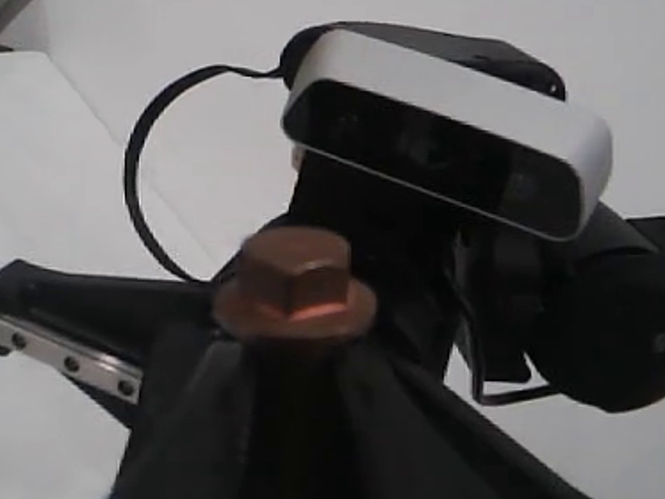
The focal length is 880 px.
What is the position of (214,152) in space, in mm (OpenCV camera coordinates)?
(-113, -93, 838)

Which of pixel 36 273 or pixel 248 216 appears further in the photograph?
pixel 248 216

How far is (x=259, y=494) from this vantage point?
0.355ft

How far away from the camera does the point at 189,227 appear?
0.851 metres

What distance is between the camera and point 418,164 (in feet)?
0.681

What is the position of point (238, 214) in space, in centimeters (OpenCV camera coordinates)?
(-9.0, -3.3, 83.8)

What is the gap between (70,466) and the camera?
0.461 metres

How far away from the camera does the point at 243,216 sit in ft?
2.746

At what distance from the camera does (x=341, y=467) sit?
0.100 meters

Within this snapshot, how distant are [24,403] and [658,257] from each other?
325mm

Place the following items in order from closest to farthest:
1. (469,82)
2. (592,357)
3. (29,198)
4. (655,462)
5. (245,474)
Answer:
(245,474)
(469,82)
(592,357)
(29,198)
(655,462)

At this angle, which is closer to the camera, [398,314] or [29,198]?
[398,314]

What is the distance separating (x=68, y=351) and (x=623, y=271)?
0.181 meters

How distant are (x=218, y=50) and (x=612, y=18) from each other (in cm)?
35.5

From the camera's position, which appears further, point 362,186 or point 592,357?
point 592,357

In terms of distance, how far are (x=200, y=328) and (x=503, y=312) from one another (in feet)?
0.436

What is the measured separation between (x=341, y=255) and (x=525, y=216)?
114mm

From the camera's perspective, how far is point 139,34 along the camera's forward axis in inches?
33.37

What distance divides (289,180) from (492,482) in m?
0.637

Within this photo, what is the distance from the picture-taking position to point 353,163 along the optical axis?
0.214 meters

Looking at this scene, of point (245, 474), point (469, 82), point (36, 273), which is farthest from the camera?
point (36, 273)

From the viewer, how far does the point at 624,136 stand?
0.756 m

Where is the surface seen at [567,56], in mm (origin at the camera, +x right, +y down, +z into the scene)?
(202, -167, 758)
